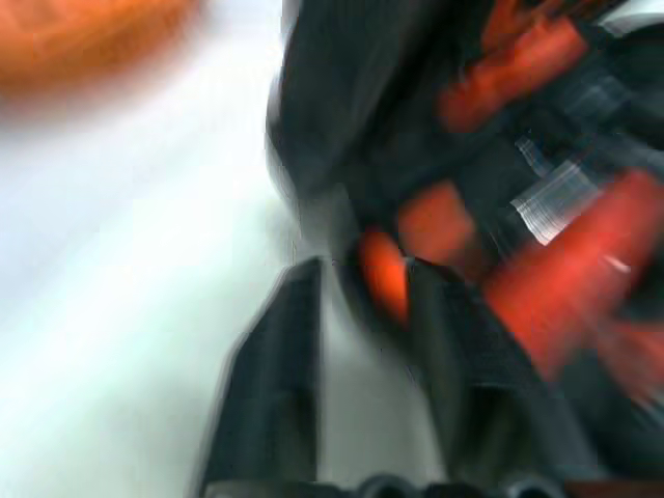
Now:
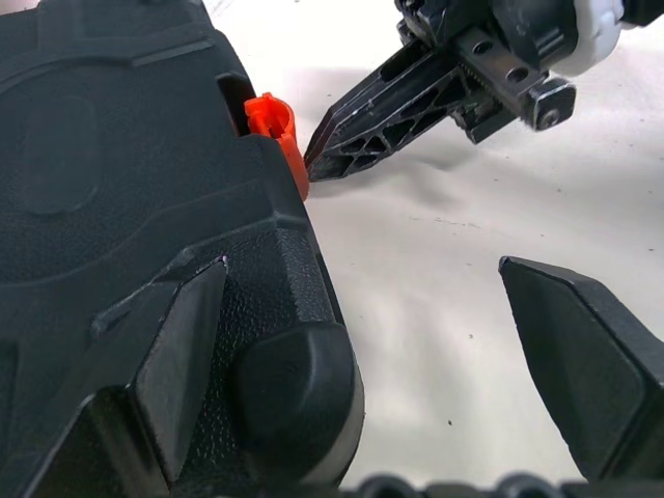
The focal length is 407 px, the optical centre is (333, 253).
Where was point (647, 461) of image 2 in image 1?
on the gripper
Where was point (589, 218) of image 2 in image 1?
out of view
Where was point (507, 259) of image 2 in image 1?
on the gripper
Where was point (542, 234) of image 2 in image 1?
out of view
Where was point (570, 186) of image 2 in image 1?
out of view
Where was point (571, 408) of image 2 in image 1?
on the gripper
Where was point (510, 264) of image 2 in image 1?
on the gripper
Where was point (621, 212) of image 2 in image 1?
out of view
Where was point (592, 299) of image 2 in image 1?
on the gripper
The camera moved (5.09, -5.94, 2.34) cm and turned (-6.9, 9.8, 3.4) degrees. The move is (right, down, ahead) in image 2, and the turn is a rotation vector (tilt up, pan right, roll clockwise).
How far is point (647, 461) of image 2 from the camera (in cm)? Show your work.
Same point in image 1: it moves with the camera, so can't triangulate
Depth by eye ≈ 6.0 cm
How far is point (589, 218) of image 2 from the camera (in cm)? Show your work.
Same point in image 1: out of view, so can't triangulate
Depth by eye ≈ 18.9 cm
